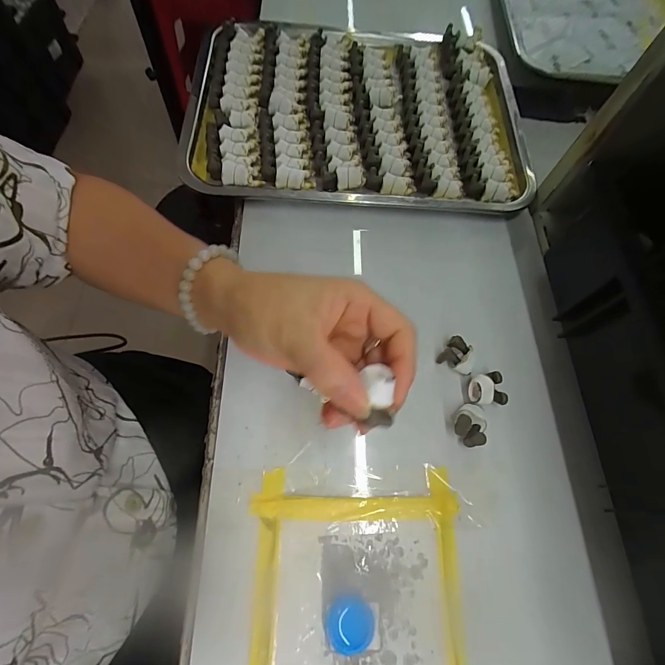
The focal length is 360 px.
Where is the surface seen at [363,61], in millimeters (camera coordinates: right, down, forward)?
(35, -308, 413)

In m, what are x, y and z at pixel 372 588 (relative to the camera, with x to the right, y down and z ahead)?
(0.026, 0.166, 0.236)

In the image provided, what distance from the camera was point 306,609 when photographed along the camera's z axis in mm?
229

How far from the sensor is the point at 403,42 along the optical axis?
429 mm

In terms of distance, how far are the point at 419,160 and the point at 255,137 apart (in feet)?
0.550

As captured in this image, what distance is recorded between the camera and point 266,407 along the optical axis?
0.277 metres

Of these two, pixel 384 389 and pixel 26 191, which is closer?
pixel 384 389

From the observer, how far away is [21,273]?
0.253m

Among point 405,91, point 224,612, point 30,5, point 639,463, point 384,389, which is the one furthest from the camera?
point 30,5

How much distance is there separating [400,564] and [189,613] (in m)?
0.138

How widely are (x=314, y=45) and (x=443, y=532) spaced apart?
523mm

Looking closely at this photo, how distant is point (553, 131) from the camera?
0.412 metres

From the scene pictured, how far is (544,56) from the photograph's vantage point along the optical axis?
445mm

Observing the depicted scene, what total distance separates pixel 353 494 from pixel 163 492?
0.158 metres

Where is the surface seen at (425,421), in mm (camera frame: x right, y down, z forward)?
(72, 69, 283)

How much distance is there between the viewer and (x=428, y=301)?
0.389 m

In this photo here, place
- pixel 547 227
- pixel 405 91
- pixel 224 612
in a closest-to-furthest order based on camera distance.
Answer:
pixel 224 612 → pixel 547 227 → pixel 405 91

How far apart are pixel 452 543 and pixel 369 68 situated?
472mm

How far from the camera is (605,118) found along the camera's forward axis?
277mm

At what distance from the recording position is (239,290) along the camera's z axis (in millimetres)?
201

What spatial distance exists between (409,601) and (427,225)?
306 mm

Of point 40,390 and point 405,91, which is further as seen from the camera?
point 405,91
